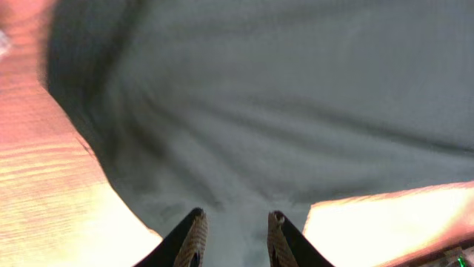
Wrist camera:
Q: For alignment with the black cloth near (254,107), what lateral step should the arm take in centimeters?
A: right by 1.7
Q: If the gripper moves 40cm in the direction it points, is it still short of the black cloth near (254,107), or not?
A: no
